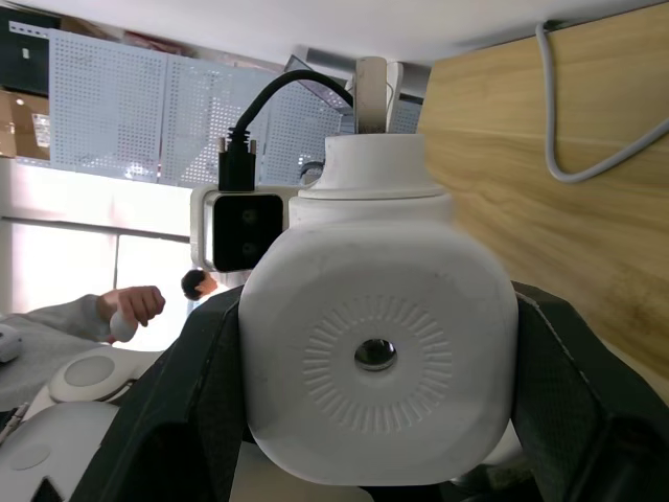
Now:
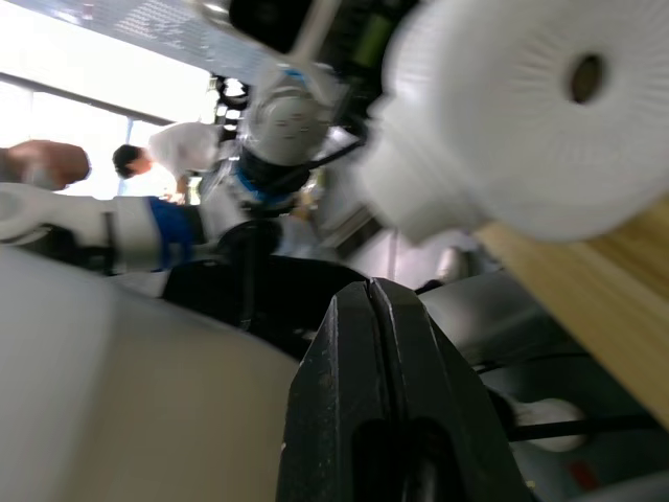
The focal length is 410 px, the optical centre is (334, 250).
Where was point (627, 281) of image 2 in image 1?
[661, 370]
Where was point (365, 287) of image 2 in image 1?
on the gripper
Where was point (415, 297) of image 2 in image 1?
on the gripper
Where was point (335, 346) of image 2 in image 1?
on the gripper
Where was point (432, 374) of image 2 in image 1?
on the gripper
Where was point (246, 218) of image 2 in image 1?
hidden
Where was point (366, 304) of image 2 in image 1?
on the gripper
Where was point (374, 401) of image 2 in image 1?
on the gripper
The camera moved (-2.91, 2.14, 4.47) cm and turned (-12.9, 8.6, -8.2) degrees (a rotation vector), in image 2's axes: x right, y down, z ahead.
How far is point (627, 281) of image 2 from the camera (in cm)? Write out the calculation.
In image 1: (661, 370)
Lens distortion: small
Without the rotation = (661, 370) rotated by (12.9, -8.6, 8.2) degrees = (548, 303)
Disparity in x = 548 - 627 = -79 px
Pixels from centre = 548 - 334 = 214 px
Depth = (focal length × move right - pixels from centre × move ahead) / disparity = (410 × (-2.91) - 214 × 4.47) / (-79) = (-1193.1 - 956.58) / (-79) = -2149.68 / (-79) = 27.2 cm
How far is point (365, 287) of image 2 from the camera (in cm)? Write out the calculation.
In image 1: it moves with the camera, so can't triangulate
Estimated depth ≈ 9.1 cm
